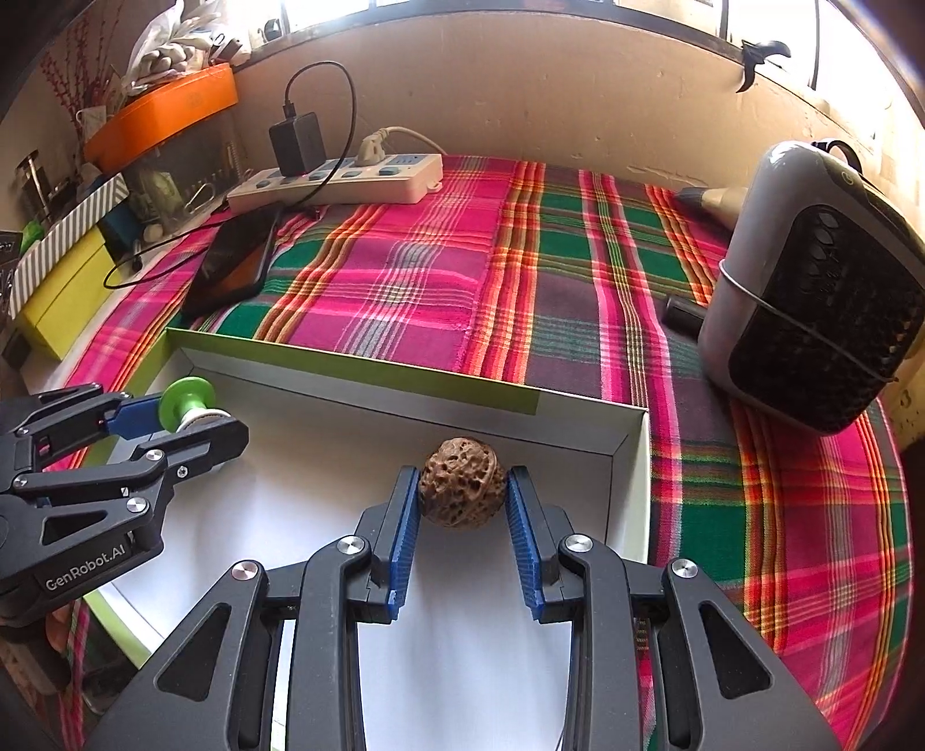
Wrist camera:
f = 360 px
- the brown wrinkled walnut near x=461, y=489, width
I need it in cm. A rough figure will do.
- 3 cm
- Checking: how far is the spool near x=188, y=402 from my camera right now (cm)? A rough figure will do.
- 13 cm
